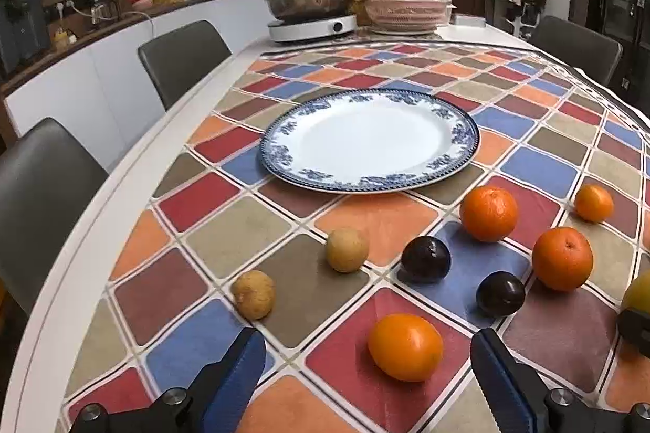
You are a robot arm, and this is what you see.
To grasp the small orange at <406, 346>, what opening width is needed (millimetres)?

Roughly 37 millimeters

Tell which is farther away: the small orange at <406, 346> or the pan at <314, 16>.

The pan

